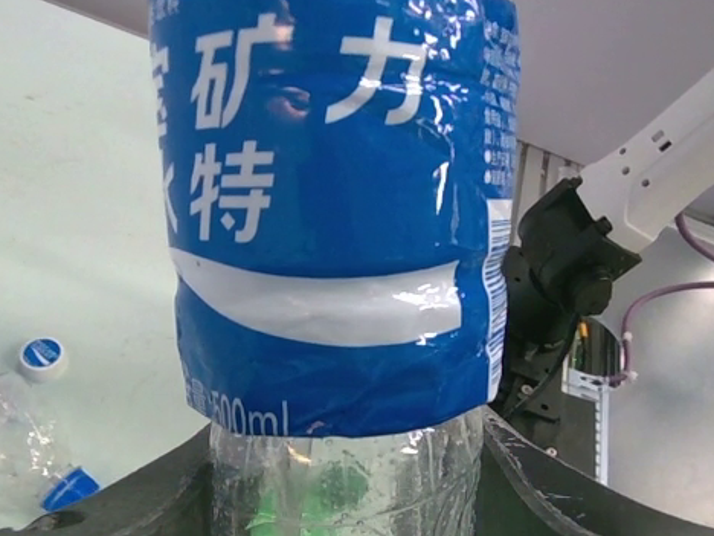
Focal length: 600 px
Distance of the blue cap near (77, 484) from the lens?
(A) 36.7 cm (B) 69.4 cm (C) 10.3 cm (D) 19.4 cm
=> (A)
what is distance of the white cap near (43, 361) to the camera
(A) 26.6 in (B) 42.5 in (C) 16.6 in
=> (C)
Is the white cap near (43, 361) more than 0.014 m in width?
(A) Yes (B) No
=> (A)
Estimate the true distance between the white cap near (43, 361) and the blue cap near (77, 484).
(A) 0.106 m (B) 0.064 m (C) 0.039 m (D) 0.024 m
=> (A)
